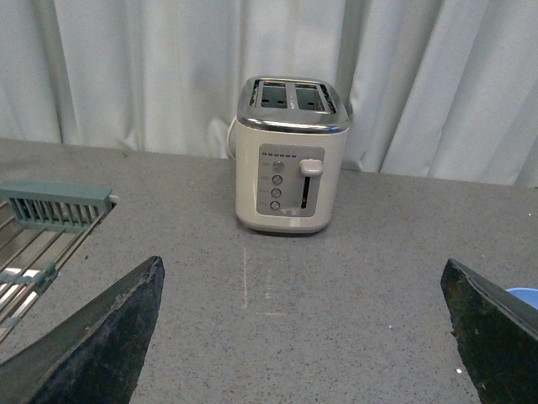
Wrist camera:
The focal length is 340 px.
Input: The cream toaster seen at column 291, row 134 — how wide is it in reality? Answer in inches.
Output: 6in
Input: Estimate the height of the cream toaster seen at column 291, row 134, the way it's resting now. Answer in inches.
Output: 8in
